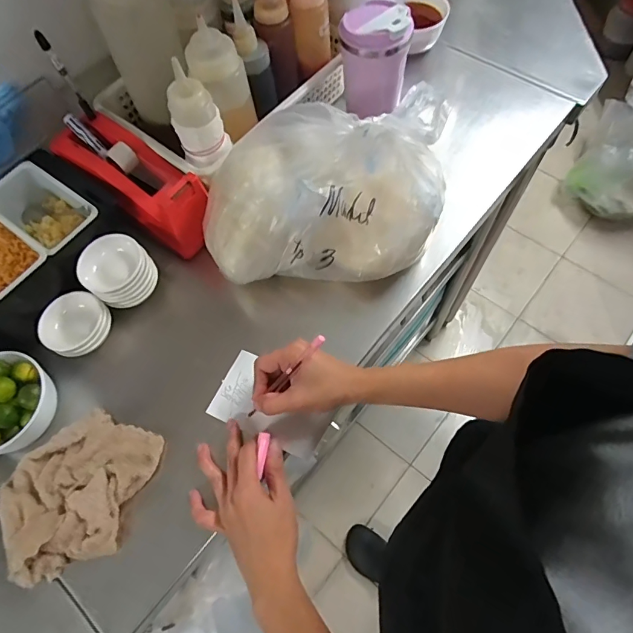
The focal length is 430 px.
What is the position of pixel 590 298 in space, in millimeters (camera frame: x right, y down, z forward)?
(890, -57, 1404)

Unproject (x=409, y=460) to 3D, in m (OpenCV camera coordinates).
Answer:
(0.264, 0.411, 1.220)

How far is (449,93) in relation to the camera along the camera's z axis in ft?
2.406

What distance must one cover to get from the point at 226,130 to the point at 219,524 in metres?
0.448

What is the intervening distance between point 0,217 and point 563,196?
1589 mm

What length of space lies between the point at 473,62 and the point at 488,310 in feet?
2.859

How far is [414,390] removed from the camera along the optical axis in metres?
0.412

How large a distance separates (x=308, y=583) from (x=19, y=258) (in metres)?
1.036

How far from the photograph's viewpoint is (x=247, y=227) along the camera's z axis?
0.433 meters

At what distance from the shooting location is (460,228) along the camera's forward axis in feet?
3.112

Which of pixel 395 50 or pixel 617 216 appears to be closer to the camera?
pixel 395 50

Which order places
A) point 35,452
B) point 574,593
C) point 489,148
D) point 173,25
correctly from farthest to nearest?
point 489,148
point 173,25
point 35,452
point 574,593

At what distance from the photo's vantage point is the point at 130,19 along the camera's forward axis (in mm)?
476

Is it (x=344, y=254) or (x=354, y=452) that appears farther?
(x=354, y=452)

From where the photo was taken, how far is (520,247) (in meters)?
1.459

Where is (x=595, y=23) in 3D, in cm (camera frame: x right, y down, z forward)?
(121.7, -127.8, 191.2)

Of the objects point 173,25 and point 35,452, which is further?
point 173,25

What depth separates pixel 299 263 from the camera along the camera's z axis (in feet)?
1.559

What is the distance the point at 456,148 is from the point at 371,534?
955 mm

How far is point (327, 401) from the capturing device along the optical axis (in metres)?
0.420

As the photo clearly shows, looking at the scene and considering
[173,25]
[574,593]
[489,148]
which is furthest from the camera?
[489,148]

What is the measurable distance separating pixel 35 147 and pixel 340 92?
41.0 cm

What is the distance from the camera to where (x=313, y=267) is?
0.480 meters
